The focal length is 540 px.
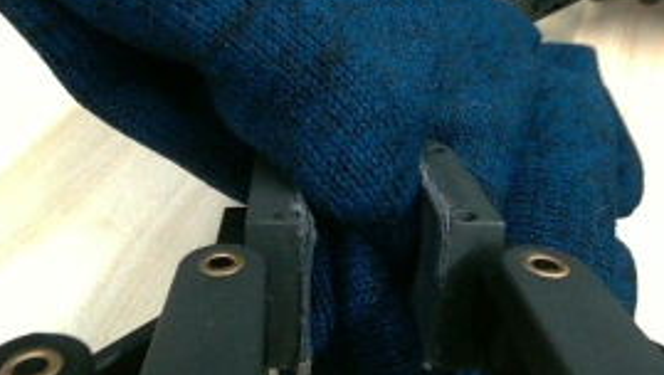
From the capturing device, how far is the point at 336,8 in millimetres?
90

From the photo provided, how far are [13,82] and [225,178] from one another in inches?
6.32

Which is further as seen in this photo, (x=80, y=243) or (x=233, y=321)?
(x=80, y=243)

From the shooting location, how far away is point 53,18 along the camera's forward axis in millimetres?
84

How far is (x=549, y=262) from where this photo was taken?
0.245 ft

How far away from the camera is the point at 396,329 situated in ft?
0.300

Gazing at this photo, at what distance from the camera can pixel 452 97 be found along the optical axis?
0.125 metres

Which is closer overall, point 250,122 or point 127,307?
point 250,122

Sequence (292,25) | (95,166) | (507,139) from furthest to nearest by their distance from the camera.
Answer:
(95,166), (507,139), (292,25)

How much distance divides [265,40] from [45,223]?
0.491 ft

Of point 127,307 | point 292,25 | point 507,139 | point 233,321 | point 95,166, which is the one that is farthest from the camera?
point 95,166

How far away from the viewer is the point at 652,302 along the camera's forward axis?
23.0 cm

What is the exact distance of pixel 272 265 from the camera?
0.261ft

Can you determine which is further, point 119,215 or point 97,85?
point 119,215

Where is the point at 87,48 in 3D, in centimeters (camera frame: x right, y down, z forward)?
(-4.2, -2.4, 8.8)

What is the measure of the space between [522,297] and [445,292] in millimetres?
16

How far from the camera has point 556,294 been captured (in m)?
0.068

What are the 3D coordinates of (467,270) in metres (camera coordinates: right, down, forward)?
(0.020, 0.012, 0.080)

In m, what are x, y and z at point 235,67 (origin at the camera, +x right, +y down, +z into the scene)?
(-0.015, -0.019, 0.081)

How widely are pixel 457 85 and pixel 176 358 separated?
0.323ft

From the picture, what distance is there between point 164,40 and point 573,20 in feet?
0.940

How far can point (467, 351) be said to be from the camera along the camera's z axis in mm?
85

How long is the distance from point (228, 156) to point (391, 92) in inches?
1.38
